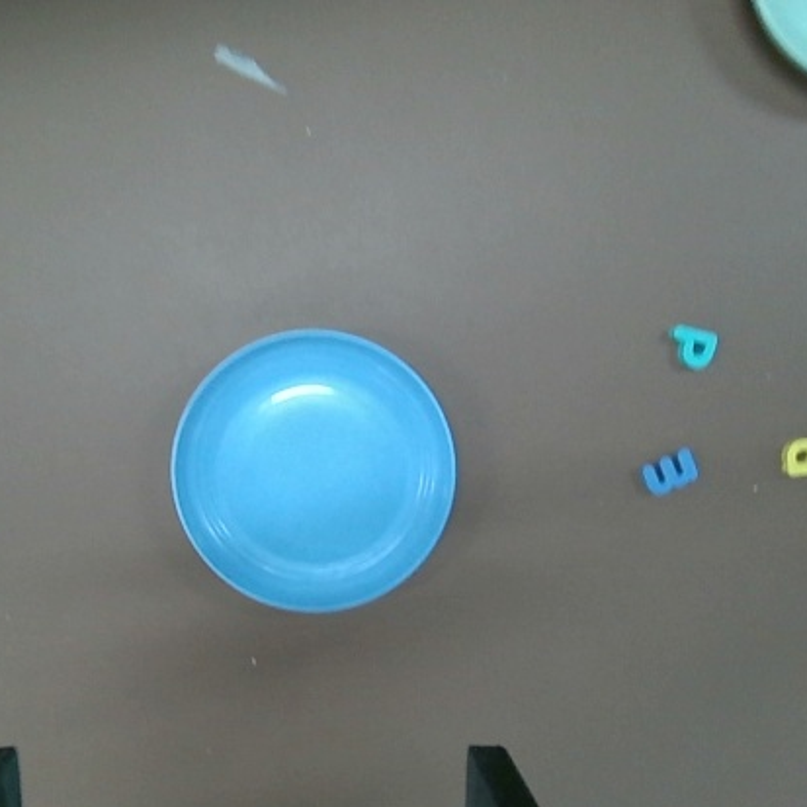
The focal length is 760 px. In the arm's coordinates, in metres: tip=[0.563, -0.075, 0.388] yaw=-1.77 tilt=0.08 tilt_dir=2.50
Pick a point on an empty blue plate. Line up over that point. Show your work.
Empty blue plate: at (311, 469)
Where the gripper would land: (298, 476)
Gap right in the picture ≈ 0.009 m
Gap up in the picture ≈ 0.005 m
Picture right, in the arm's axes = (cos(yaw), sin(yaw)) = (cos(-1.77), sin(-1.77)) = (-0.198, -0.980)
Picture up, in the arm's axes = (-sin(yaw), cos(yaw)) = (0.980, -0.198)
Move = gap right × picture right + gap up × picture up = 0.009 × (-0.198, -0.980) + 0.005 × (0.980, -0.198) = (0.003, -0.010) m
New position = tip + move = (0.563, -0.075) + (0.003, -0.010) = (0.566, -0.085) m
Length of the move = √(0.003² + (-0.010)²) = 0.010 m
Lined up before the move (within 0.02 m)? 0.010 < 0.02, so yes
